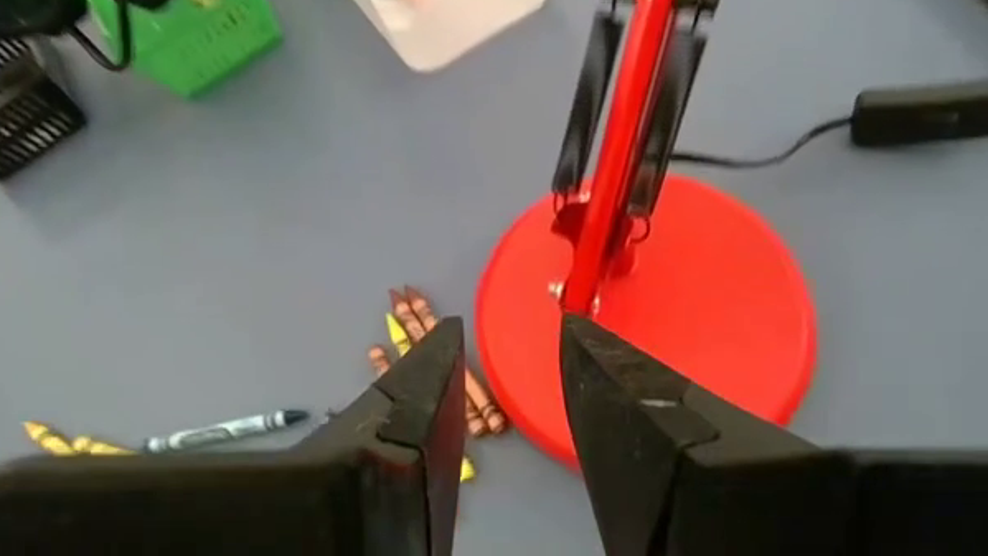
What move in the gripper's own frame would carry the fingertips to the yellow crayon near (43, 434) (cm)?
=> left by 24.4; down by 14.1; forward by 15.0
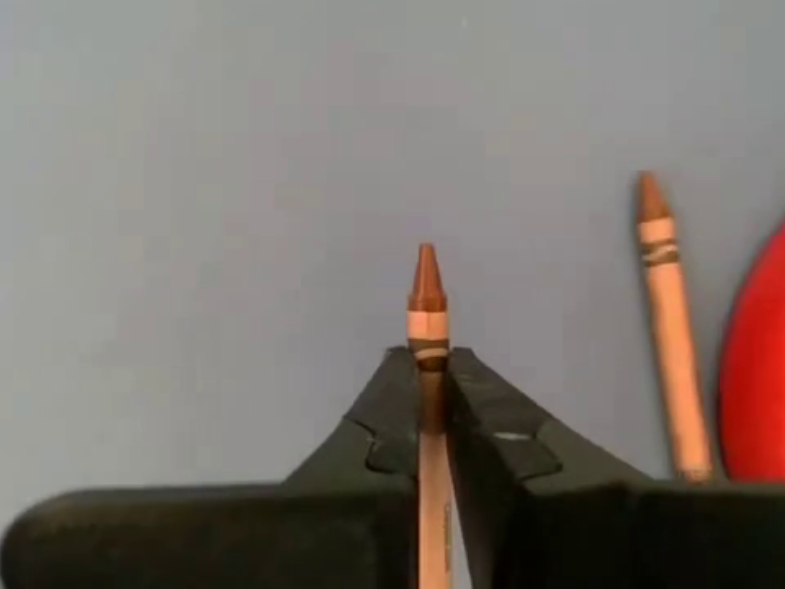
What move in the gripper's own frame would carry the fingertips to the orange-brown crayon near (671, 326) (cm)?
=> right by 6.4; up by 0.1; forward by 2.9
